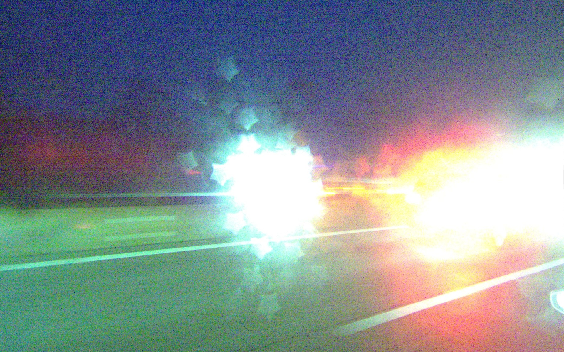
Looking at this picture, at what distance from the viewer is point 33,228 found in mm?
5435

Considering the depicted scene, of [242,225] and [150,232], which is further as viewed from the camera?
[242,225]

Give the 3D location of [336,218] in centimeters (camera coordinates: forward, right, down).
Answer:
(899, 164, 121)

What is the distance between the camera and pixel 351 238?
680 centimetres

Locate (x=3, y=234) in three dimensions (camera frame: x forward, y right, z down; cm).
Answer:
(524, -508, 98)

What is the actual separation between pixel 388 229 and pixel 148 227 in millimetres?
5049

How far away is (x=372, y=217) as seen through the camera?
5.74m

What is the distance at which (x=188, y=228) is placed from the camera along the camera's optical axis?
677 centimetres

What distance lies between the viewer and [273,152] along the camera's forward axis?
2300 cm

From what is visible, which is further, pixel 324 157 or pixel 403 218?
pixel 324 157

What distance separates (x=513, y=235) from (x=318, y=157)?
18.4 m

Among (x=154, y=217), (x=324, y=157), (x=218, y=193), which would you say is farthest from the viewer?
(x=324, y=157)

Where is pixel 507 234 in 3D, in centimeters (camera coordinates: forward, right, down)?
(680, 525, 127)

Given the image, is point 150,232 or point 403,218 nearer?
point 403,218

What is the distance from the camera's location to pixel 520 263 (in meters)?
5.32

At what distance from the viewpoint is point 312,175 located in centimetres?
2435

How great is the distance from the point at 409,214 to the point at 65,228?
6.55 metres

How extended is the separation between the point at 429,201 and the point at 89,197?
8.74 metres

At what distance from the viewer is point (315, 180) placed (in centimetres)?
2435

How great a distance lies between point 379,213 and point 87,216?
5.87 meters

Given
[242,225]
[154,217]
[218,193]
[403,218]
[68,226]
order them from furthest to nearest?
[218,193], [242,225], [154,217], [68,226], [403,218]

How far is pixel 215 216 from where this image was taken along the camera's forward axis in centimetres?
713

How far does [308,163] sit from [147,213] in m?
19.0
